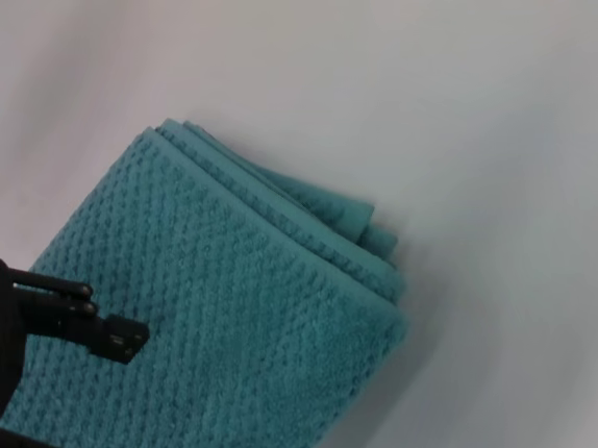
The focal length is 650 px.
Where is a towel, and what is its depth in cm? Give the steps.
Location: (239, 334)
Endpoints: (49, 245), (352, 400)
Apparent span = sqrt((352 - 49)**2 + (400 - 245)**2) = 340 px
True span ~ 15.5 cm
Distance = focal length * true span / apparent span = 650 * 15.5 / 340 = 29.6 cm
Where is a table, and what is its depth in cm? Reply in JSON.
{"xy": [522, 156], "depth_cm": 29.8}
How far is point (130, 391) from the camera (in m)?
0.285
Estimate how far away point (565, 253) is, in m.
0.288
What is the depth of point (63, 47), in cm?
34.9
